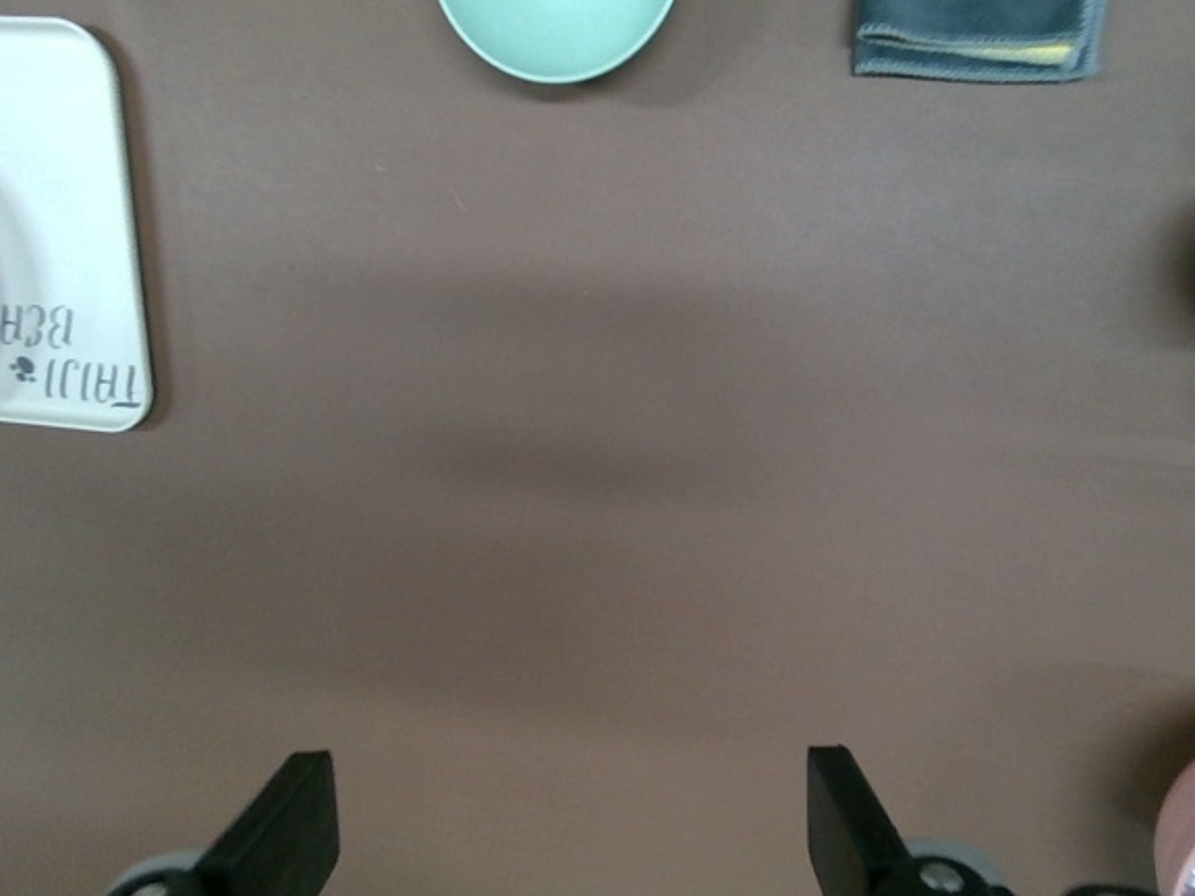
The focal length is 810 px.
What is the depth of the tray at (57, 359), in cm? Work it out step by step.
Actual span ≈ 27.2 cm
Opposite edges: (56, 19), (56, 426)
Apparent span = 426 - 19 = 407 px
Depth = focal length × actual span / apparent span = 810 × 27.2 / 407 = 54.1 cm
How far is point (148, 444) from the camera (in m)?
0.582
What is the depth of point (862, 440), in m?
0.493
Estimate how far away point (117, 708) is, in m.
0.652
